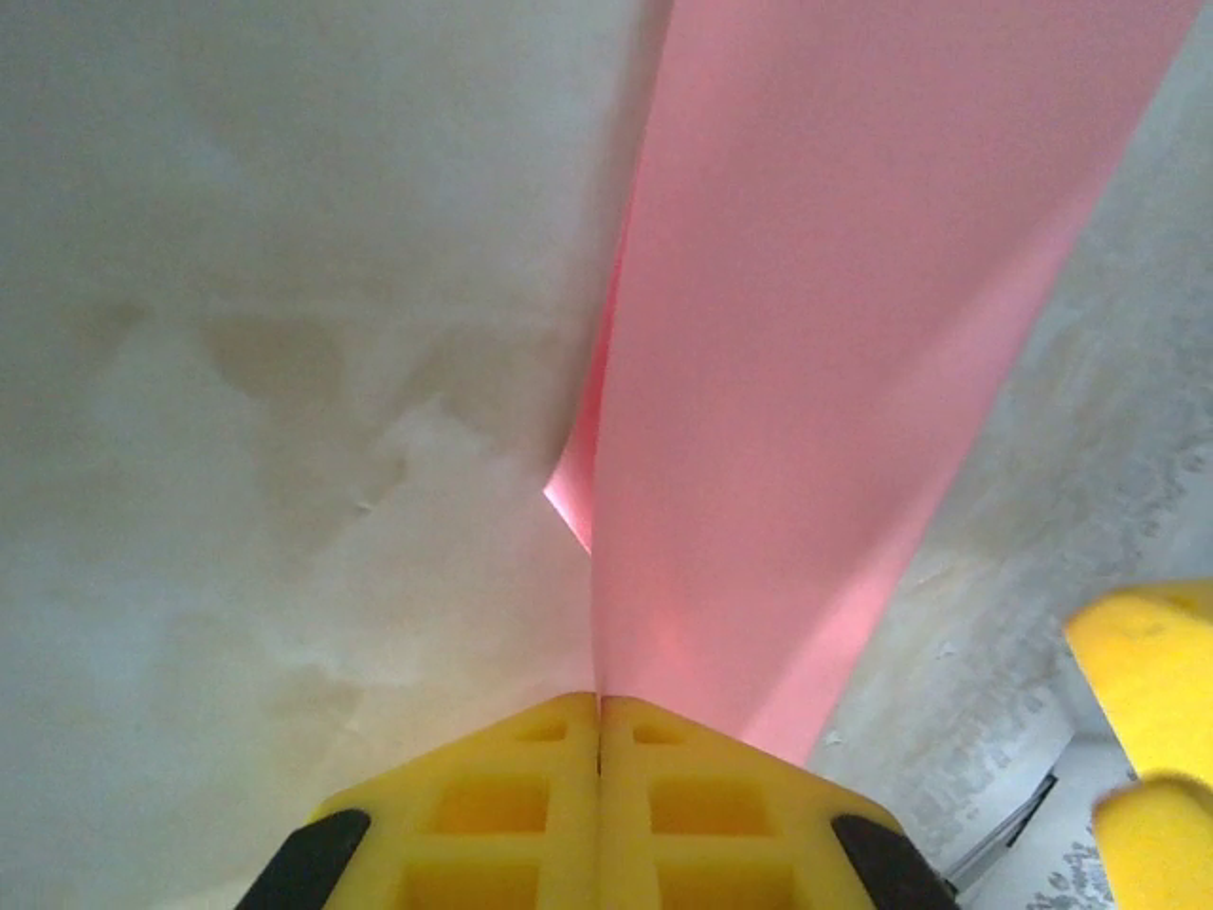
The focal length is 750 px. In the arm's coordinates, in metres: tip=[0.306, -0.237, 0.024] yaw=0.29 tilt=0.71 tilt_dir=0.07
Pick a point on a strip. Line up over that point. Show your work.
Strip: pixel (853, 323)
Where the gripper would land: (557, 689)
Gap right in the picture ≈ 0.050 m
Gap up in the picture ≈ 0.040 m
Picture right, in the arm's axes = (cos(yaw), sin(yaw)) = (cos(0.29), sin(0.29)) = (0.958, 0.286)
Picture up, in the arm's axes = (-sin(yaw), cos(yaw)) = (-0.286, 0.958)
Move = gap right · picture right + gap up · picture up = 0.050 · (0.958, 0.286) + 0.040 · (-0.286, 0.958) = (0.036, 0.053) m
Target = tip + move = (0.306, -0.237) + (0.036, 0.053) = (0.342, -0.184) m
Distance to move = √(0.036² + 0.053²) = 0.064 m
Lined up before moving (within 0.02 m)? 0.064 ≥ 0.02, so no
